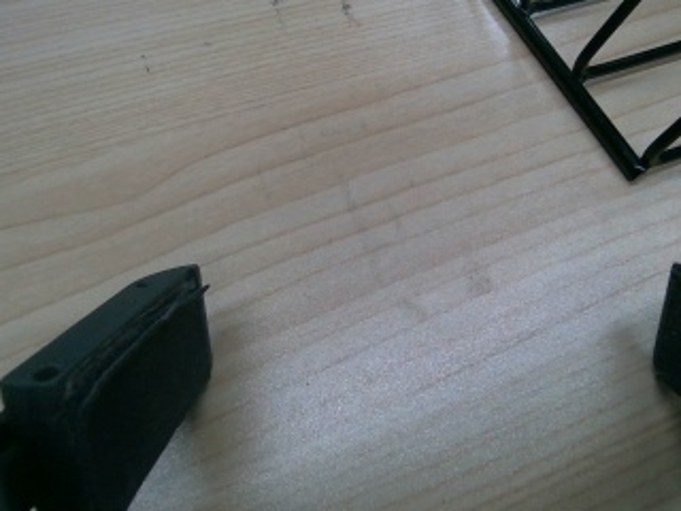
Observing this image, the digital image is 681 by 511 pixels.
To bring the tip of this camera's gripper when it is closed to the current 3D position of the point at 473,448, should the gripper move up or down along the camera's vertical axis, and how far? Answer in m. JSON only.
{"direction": "down", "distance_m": 0.031}

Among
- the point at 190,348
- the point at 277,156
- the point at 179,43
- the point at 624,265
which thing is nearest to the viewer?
the point at 190,348

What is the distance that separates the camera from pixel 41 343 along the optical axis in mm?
111

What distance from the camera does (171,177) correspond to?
0.127m

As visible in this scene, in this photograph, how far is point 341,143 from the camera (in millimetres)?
127

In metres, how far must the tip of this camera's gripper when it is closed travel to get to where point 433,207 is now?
0.020

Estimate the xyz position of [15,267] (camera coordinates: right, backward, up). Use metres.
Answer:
(-0.079, -0.120, -0.003)

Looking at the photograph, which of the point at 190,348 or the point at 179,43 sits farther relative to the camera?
the point at 179,43

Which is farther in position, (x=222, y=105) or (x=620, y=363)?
(x=222, y=105)

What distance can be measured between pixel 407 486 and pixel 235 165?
0.293 feet

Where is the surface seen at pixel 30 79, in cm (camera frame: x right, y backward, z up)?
(-9.2, -14.7, 5.3)

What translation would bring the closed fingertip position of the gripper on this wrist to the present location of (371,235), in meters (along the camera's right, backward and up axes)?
(-0.012, -0.002, 0.013)

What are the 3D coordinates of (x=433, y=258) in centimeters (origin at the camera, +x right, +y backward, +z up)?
(2.3, -11.0, -0.1)

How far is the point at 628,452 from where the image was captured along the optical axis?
0.088 meters

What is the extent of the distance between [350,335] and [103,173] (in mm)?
81

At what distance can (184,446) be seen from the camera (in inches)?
3.86

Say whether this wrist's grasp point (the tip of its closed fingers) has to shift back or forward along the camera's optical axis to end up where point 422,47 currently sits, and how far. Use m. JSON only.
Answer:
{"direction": "forward", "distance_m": 0.028}

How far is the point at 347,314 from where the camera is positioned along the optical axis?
106mm

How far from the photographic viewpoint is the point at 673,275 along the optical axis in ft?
0.254

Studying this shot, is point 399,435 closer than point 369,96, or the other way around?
point 399,435

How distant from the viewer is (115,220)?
12.3 cm

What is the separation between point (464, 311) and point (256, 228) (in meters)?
0.055

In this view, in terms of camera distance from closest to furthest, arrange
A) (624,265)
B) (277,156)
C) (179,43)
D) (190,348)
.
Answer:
(190,348) < (624,265) < (277,156) < (179,43)

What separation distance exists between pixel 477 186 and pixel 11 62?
14.6cm

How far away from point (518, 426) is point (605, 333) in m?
0.029

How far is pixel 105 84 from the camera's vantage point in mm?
144

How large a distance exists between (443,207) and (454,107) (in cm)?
3.3
